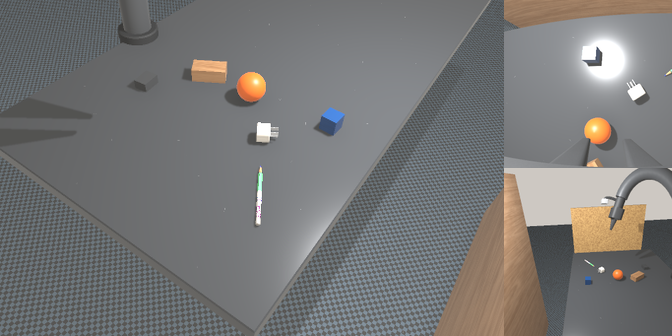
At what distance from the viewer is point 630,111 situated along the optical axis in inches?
15.03

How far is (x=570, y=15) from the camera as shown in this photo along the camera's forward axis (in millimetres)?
1098

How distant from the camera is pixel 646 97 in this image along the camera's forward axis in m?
0.37

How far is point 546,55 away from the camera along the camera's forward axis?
0.47m

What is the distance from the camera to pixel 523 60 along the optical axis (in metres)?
0.49

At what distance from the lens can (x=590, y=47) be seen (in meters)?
0.39

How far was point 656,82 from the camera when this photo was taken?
0.37m

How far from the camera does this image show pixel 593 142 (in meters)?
0.35

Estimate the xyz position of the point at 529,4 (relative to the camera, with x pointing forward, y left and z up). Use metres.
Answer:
(0.946, 0.352, 0.460)

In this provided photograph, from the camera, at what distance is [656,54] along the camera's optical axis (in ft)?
1.23

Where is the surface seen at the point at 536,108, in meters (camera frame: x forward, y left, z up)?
(0.459, 0.135, -0.063)

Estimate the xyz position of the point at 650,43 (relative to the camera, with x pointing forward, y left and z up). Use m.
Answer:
(0.382, -0.138, 0.092)
